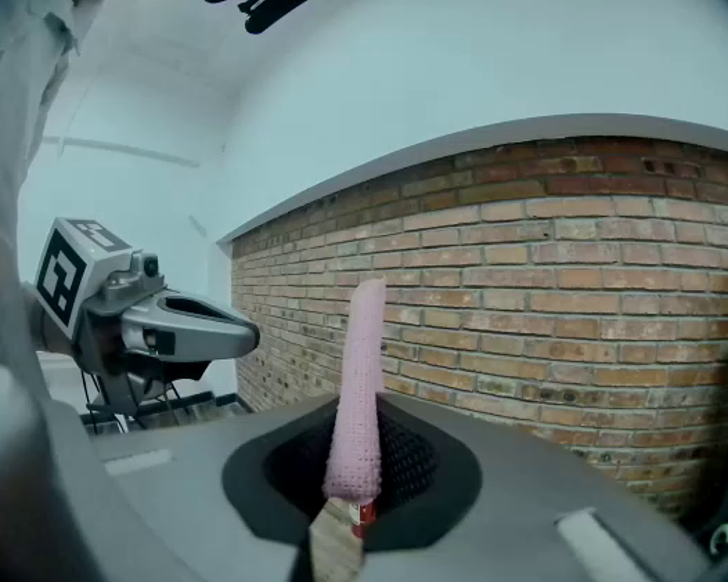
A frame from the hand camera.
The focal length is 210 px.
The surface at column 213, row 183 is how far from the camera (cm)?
150.0 centimetres

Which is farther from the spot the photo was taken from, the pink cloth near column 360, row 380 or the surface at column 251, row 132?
the surface at column 251, row 132

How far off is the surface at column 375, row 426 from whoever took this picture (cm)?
8.1 centimetres

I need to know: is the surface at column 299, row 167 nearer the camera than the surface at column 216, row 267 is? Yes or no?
yes

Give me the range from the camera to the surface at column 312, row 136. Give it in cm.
71.8 centimetres

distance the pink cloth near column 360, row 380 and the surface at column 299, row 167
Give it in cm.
90.1 centimetres

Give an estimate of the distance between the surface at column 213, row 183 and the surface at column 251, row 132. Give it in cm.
68.2 centimetres

